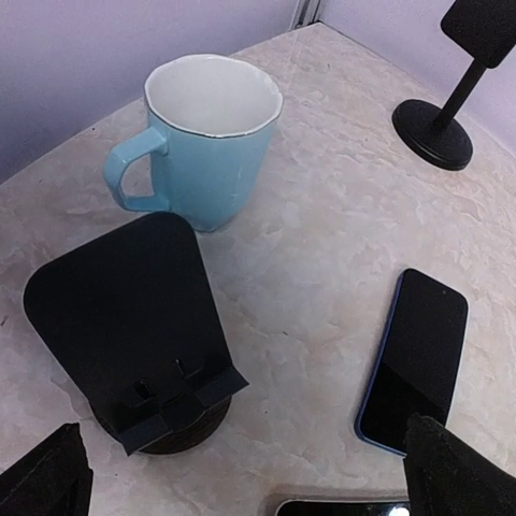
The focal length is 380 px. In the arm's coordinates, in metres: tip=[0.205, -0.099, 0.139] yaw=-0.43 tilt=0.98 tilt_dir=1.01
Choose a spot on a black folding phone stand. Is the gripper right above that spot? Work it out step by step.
Black folding phone stand: at (123, 309)
Spot straight below the gripper: (204, 449)
Offset right in the image: about -0.040 m
Offset up in the image: about 0.049 m
Image right, in the arm's axes = (cos(yaw), sin(yaw)) = (cos(-0.43), sin(-0.43)) = (0.909, -0.417)
Image up, in the arm's axes = (-sin(yaw), cos(yaw)) = (0.417, 0.909)
Move = offset right * image right + offset up * image up = -0.040 * (0.909, -0.417) + 0.049 * (0.417, 0.909) = (-0.016, 0.061) m
New position = tip + move = (0.205, -0.099) + (-0.016, 0.061) = (0.189, -0.038) m
Distance to move = sqrt((-0.016)^2 + 0.061^2) = 0.063 m
Lined up (within 0.02 m)? 0.063 >= 0.02, so no
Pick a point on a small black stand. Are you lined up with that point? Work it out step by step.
Small black stand: at (428, 128)
Spot straight below the gripper: (204, 449)
Offset right in the image: about 0.251 m
Offset up in the image: about 0.321 m
Image right, in the arm's axes = (cos(yaw), sin(yaw)) = (cos(-0.43), sin(-0.43)) = (0.909, -0.417)
Image up, in the arm's axes = (-sin(yaw), cos(yaw)) = (0.417, 0.909)
Move = offset right * image right + offset up * image up = 0.251 * (0.909, -0.417) + 0.321 * (0.417, 0.909) = (0.362, 0.187) m
New position = tip + move = (0.205, -0.099) + (0.362, 0.187) = (0.567, 0.088) m
Distance to move = sqrt(0.362^2 + 0.187^2) = 0.407 m
Lined up (within 0.02 m)? 0.407 >= 0.02, so no
